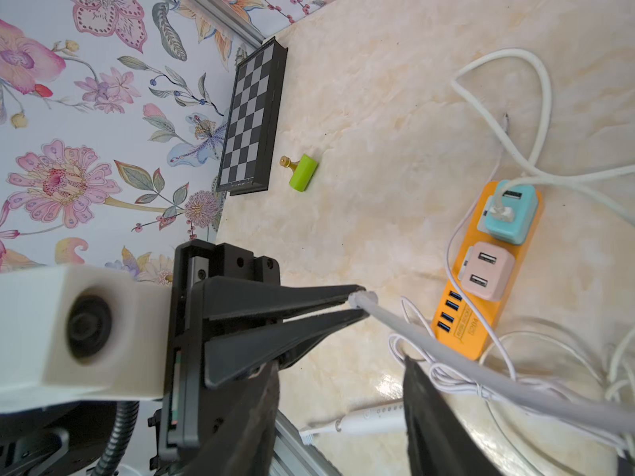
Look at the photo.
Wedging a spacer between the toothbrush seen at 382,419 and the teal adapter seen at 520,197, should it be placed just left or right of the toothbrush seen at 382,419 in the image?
right
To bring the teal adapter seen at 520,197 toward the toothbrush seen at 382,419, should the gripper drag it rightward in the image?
no
